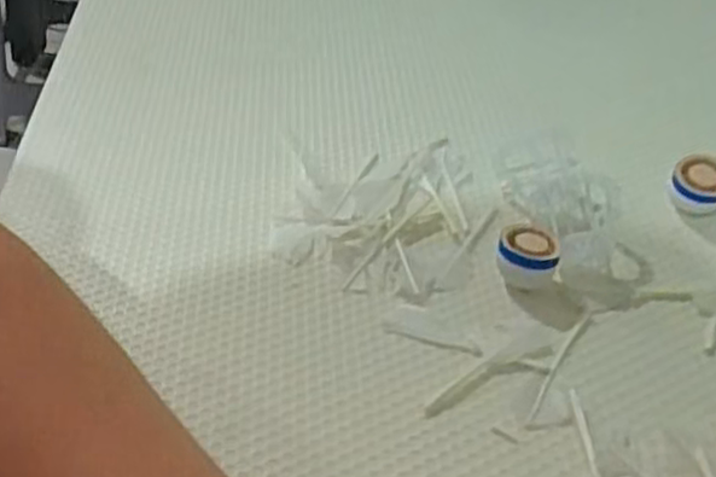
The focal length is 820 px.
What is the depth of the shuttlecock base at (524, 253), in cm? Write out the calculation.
Edges: (527, 224), (527, 290)
True size: about 3.0 cm
Size in the image = 290 - 224 = 66 px
Distance = focal length * true size / size in the image = 820 * 3.0 / 66 = 37.3 cm
